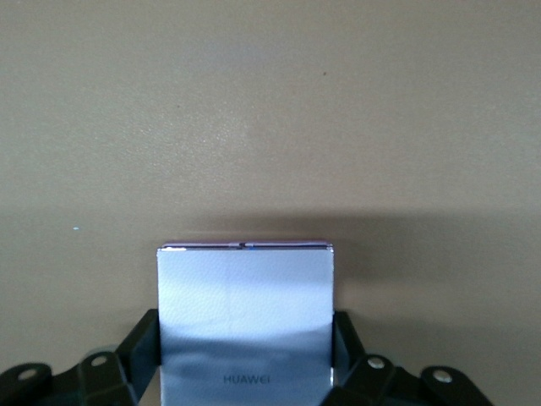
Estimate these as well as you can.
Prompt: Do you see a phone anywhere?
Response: Yes.

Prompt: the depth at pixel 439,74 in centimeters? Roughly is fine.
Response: 14 cm.

